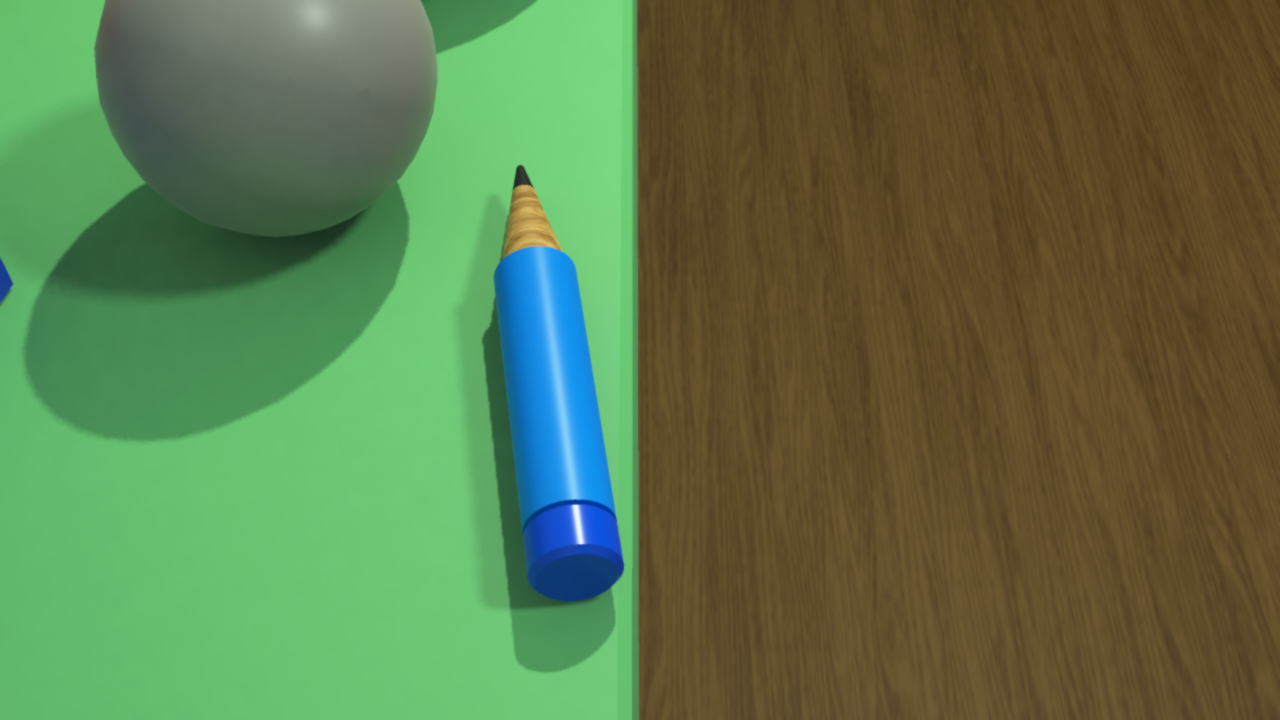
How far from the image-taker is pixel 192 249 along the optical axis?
0.927 ft

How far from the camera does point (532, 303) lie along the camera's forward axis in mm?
252

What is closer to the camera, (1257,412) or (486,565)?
(486,565)

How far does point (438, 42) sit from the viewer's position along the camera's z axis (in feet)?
1.046

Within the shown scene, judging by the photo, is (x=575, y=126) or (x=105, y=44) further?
(x=575, y=126)

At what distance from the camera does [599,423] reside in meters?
0.241

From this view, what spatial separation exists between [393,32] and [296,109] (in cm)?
2.1

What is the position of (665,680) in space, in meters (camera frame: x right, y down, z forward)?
(0.015, 0.187, 0.922)

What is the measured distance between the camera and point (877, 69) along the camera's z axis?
50.34 inches

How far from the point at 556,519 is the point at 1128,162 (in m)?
1.058

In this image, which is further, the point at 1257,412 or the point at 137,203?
the point at 1257,412

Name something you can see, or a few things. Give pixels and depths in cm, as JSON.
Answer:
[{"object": "marker", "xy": [553, 411], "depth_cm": 23.7}]

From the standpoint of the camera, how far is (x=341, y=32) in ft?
0.810

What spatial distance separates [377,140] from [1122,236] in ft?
3.192

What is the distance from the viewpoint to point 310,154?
250 millimetres

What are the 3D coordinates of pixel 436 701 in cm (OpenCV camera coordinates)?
(-2.9, 4.8, 22.1)

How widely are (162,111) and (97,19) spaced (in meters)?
0.096

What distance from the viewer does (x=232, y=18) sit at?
242 mm
